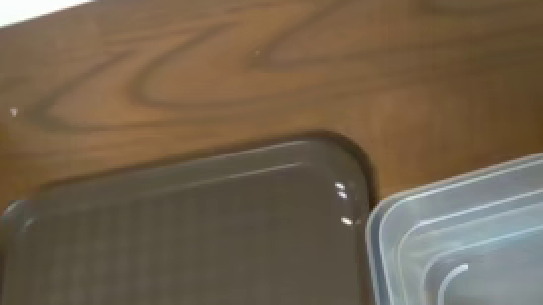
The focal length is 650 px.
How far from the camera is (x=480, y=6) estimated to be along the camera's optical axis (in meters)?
0.45

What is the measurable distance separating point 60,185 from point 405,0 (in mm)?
301

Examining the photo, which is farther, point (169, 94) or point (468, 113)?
point (169, 94)

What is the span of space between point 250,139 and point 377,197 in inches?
4.25

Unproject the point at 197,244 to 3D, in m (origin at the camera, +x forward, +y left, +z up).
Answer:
(0.457, 0.050, -0.065)

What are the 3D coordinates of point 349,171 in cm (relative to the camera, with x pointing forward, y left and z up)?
(43.2, -5.4, -1.3)

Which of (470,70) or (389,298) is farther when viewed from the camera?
(470,70)

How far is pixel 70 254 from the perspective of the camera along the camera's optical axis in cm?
49.4

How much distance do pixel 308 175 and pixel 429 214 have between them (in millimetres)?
119

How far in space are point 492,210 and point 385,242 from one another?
7.7cm

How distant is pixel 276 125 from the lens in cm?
47.3

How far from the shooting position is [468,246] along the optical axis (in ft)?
1.24

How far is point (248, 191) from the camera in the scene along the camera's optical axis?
0.46 m

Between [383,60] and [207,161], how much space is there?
0.15m

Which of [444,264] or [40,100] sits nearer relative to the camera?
[444,264]

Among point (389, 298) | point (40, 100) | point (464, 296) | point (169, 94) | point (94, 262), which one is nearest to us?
point (389, 298)

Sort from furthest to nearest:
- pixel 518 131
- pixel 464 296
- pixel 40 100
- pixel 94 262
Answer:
pixel 40 100 > pixel 94 262 > pixel 518 131 > pixel 464 296

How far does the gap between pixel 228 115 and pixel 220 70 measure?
1.64 inches

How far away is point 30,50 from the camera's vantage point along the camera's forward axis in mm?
597

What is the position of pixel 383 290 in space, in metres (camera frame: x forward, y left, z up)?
(0.329, -0.059, -0.072)

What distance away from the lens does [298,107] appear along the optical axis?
0.47 m

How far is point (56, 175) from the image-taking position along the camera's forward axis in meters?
0.53

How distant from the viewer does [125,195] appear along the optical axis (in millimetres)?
495
